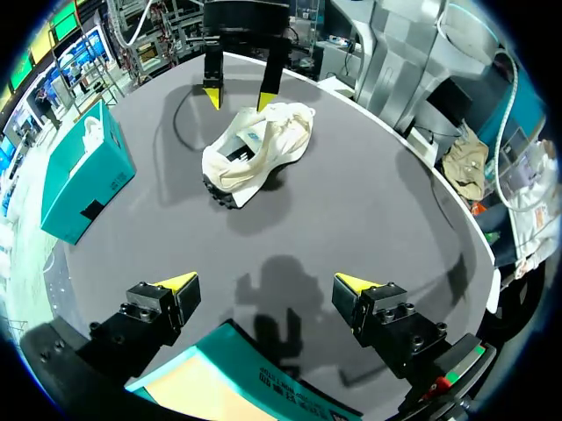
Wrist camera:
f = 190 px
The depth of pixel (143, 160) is 38.1cm.
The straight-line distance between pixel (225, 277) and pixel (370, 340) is 26.3cm.
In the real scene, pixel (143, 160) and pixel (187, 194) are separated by 19.4cm, point to point.
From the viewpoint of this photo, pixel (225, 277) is 28.5cm away.
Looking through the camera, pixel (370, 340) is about 6.0cm away.
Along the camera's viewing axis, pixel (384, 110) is 62.4cm out.
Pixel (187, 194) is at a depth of 34.5cm.
